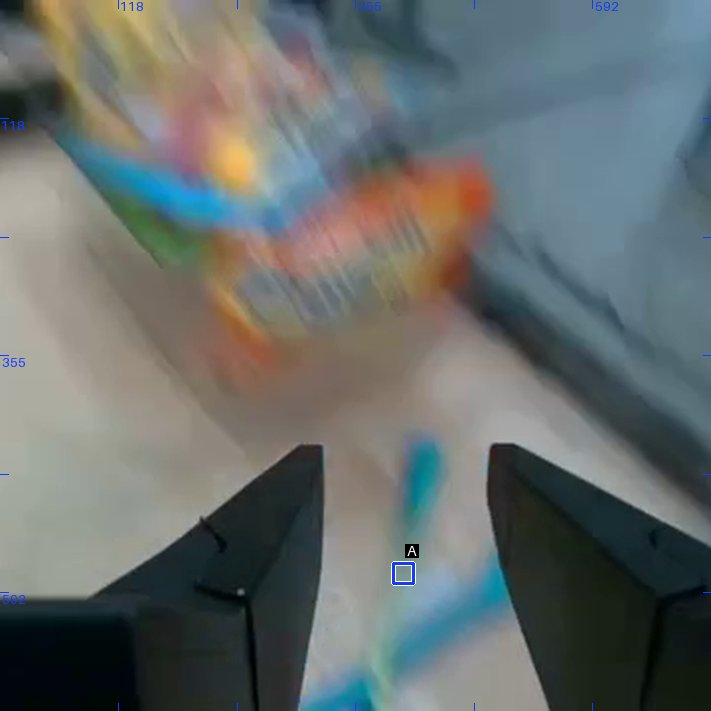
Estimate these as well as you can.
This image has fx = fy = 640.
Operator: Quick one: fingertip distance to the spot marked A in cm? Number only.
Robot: 16.1
